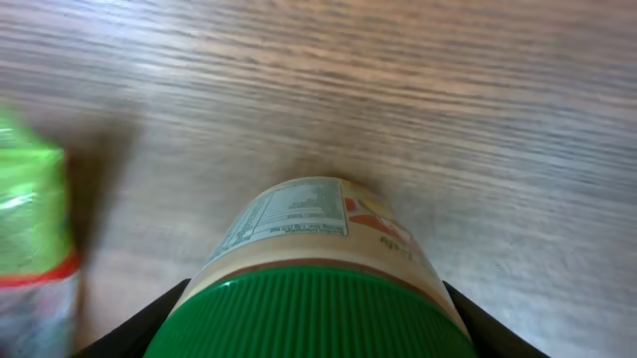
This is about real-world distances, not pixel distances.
> how far apart the point at (134, 149) and the point at (162, 187)
A rough figure will do.
2 cm
> Is the point at (206, 252) at a shallower depth than the point at (523, 172)? Yes or no?
no
> what is distance of the point at (280, 41) to the camera
A rough figure will do.
11 cm
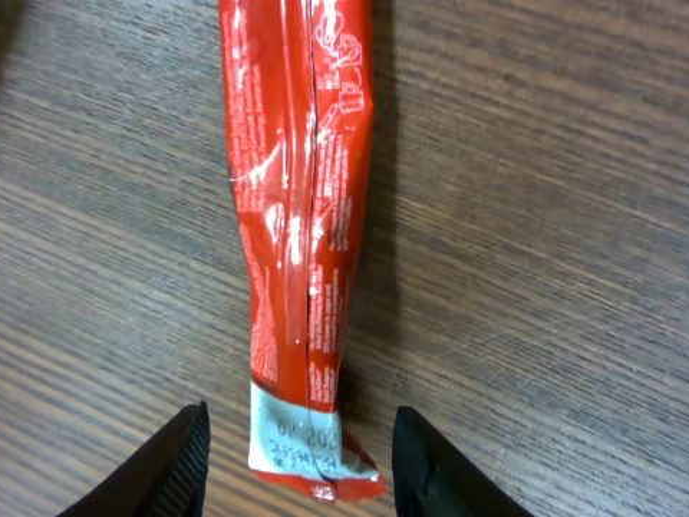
> how far apart the point at (427, 259) and the point at (52, 375)
A rough figure will do.
12 cm
> what is distance of the point at (412, 234) to the camera
A rough figure will do.
10 cm
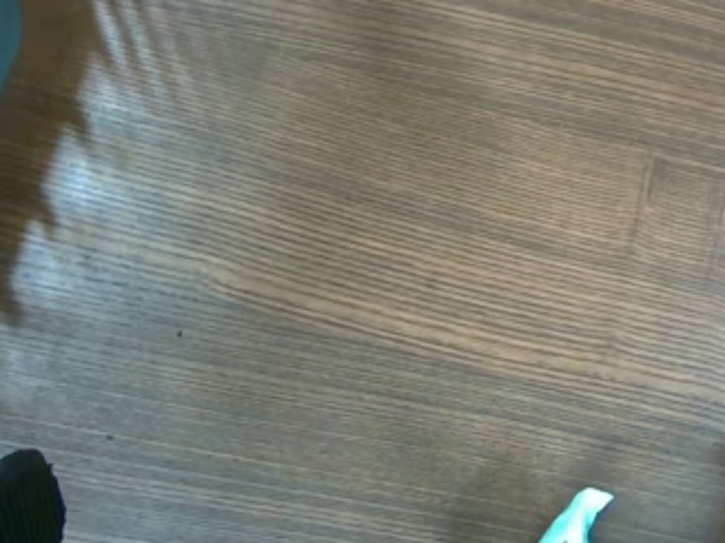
> how far apart the point at (109, 355) and the point at (311, 300)
A rough figure will do.
8 cm
> what is distance of the point at (25, 315) to the camera
A rough figure will do.
28 cm
